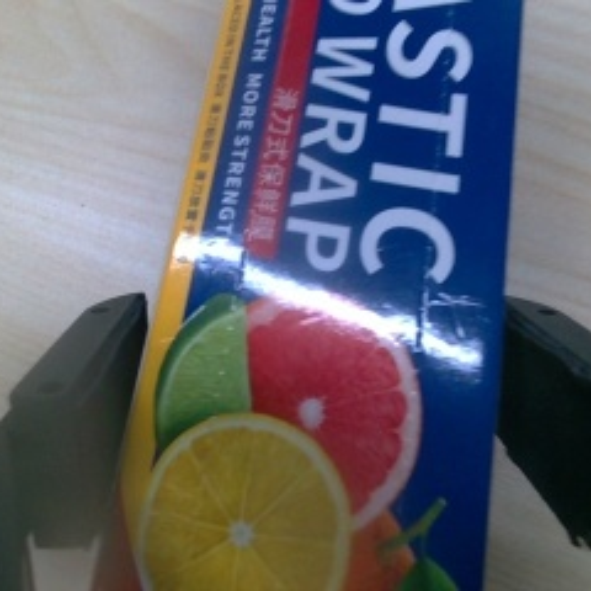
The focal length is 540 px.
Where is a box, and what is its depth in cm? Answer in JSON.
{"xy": [306, 481], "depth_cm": 6.2}
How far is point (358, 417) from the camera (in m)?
0.074
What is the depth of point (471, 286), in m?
0.073
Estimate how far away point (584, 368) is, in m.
0.072
